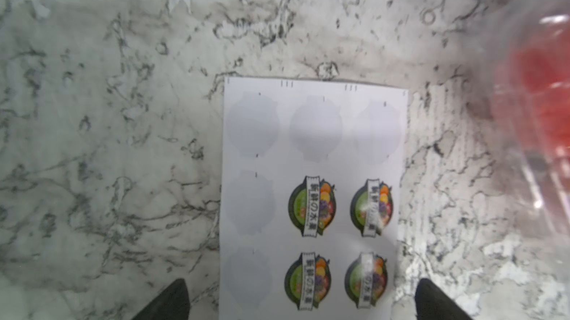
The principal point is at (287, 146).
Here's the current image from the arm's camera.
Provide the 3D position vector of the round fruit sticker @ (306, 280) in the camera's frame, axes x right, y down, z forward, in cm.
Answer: 0.4, 4.9, 10.1
